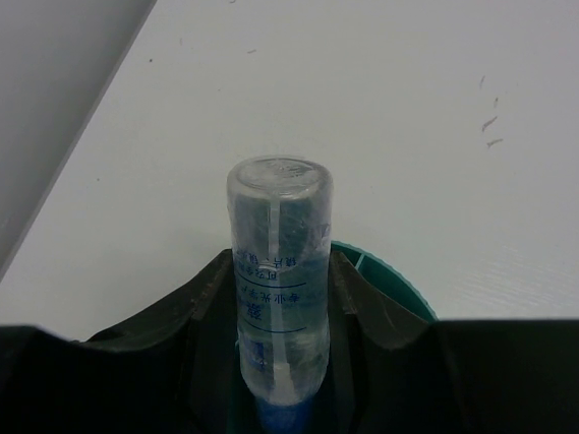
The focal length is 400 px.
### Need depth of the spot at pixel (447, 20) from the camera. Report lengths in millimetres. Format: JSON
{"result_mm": 353}

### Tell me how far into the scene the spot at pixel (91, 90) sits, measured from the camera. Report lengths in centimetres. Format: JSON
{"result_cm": 48}

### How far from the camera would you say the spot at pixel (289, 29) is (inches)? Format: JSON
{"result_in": 15}

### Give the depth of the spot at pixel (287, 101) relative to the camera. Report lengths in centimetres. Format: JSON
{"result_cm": 36}

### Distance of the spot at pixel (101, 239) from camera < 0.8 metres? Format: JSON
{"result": true}

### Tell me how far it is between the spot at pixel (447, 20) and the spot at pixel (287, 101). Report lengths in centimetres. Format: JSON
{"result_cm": 16}

